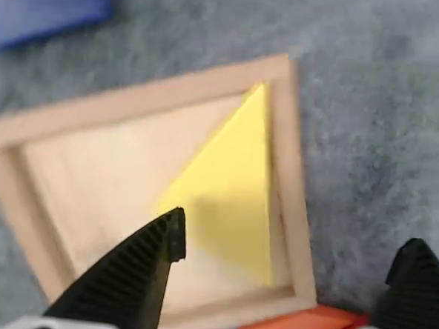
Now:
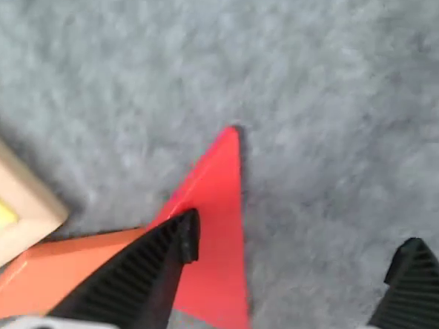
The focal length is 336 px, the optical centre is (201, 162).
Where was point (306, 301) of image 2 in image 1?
out of view
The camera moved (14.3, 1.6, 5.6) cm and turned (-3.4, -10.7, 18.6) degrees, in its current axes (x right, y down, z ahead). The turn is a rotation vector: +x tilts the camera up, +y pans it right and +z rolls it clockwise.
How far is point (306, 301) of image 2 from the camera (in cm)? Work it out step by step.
Match in image 1: out of view, so can't triangulate
Depth by eye ≈ 13.8 cm
